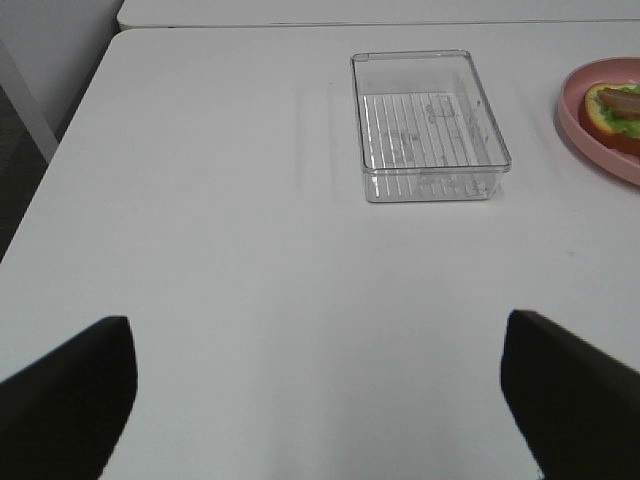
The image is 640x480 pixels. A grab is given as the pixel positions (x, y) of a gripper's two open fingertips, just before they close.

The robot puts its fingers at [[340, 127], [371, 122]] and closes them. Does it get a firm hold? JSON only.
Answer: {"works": true}

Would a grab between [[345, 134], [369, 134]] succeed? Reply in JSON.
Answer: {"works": true}

